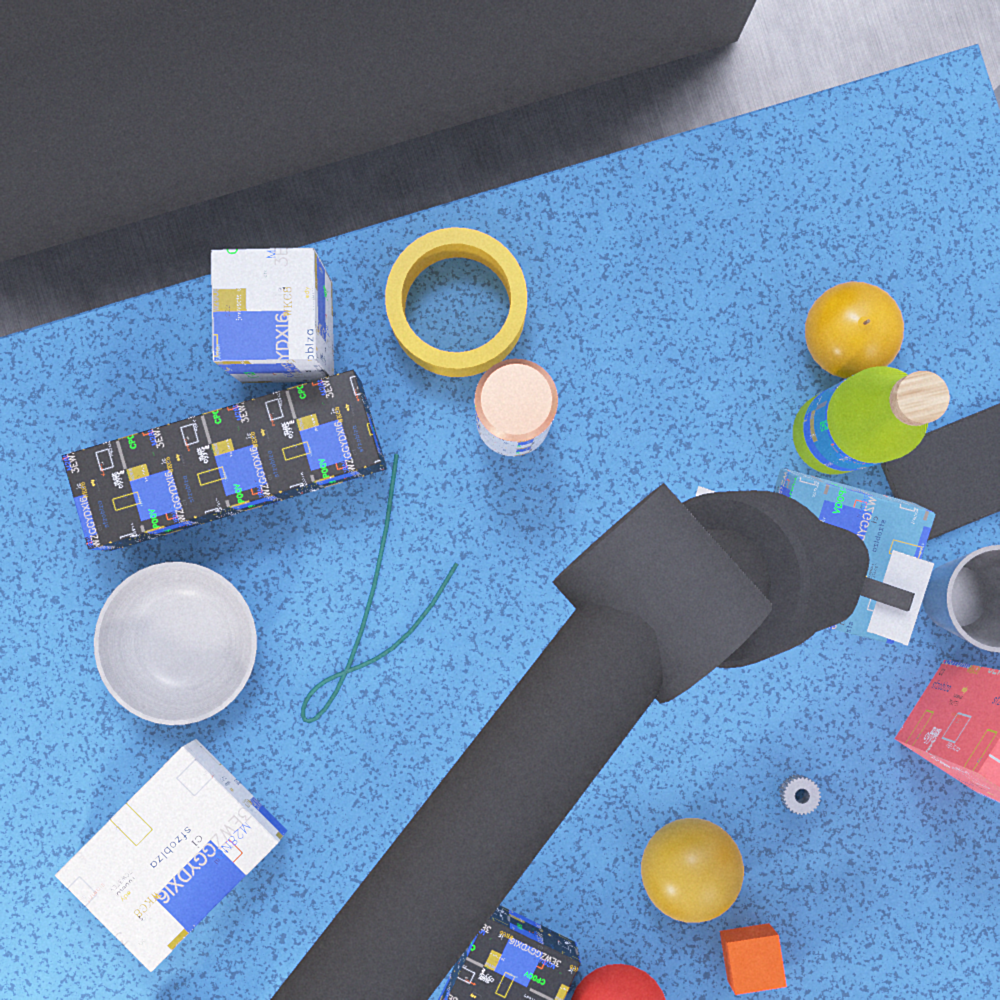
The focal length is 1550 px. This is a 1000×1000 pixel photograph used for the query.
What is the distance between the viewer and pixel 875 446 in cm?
96.5

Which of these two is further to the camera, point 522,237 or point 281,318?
point 522,237

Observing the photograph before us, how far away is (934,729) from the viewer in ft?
3.414

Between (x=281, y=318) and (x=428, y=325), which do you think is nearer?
(x=281, y=318)

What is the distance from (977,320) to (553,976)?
0.552 m

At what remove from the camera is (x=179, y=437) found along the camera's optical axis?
104.8 centimetres

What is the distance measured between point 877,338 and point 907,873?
0.380 m

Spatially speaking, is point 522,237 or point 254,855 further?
point 522,237

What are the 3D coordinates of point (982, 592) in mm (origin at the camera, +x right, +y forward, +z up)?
(345, 1112, -66)

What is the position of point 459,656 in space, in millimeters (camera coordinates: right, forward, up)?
(-29, 1111, -112)

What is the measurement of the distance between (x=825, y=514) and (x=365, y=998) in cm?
38.4

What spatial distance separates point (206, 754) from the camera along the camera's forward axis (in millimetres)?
1093

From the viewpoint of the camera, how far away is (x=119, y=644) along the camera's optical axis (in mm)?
1095

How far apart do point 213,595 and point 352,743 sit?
14.4 centimetres

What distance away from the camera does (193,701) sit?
1094 millimetres

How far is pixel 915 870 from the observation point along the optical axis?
1106 millimetres

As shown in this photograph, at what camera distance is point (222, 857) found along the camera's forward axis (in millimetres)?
1053
